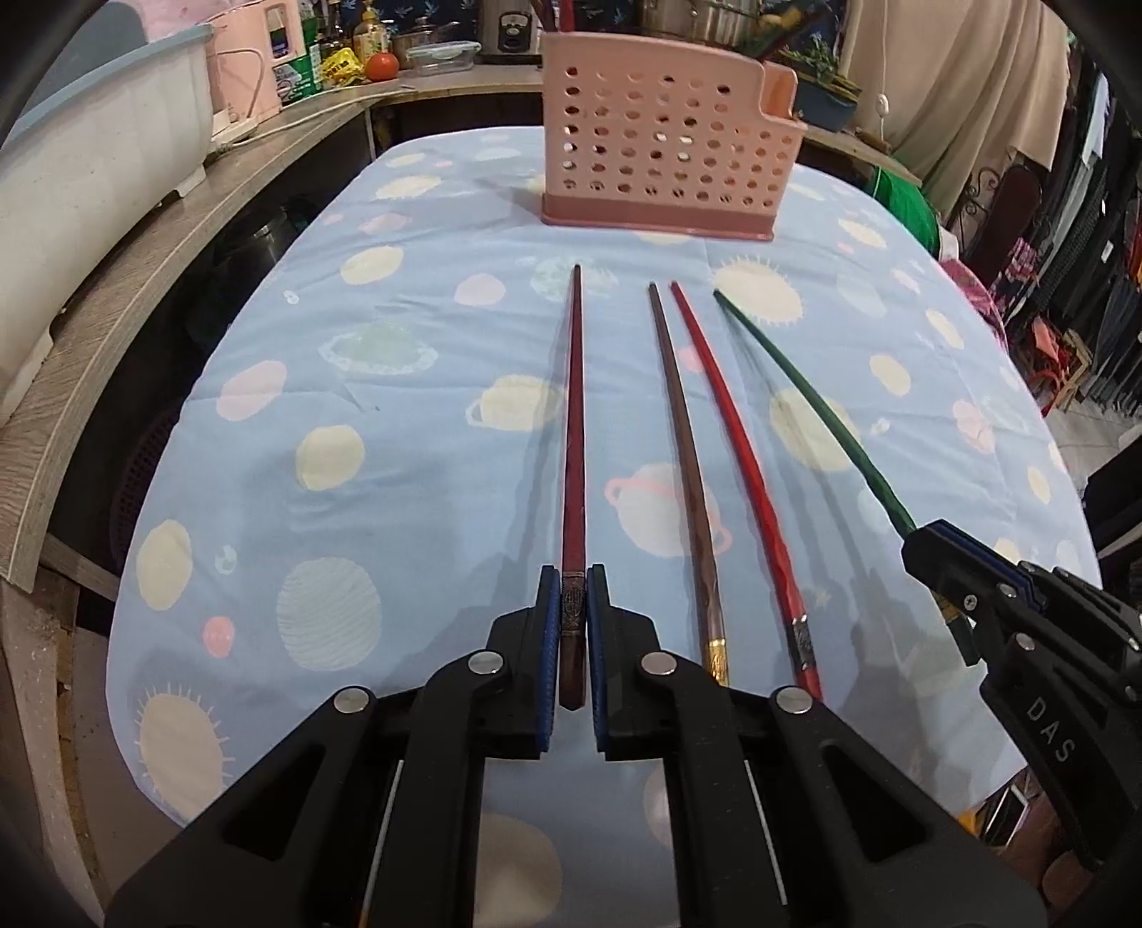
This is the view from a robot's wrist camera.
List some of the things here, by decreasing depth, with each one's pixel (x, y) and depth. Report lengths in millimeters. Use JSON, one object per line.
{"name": "pink plastic basket", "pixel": [647, 133], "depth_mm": 220}
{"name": "bright red chopstick", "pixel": [790, 599], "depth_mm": 147}
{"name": "brown chopstick", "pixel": [711, 631], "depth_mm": 142}

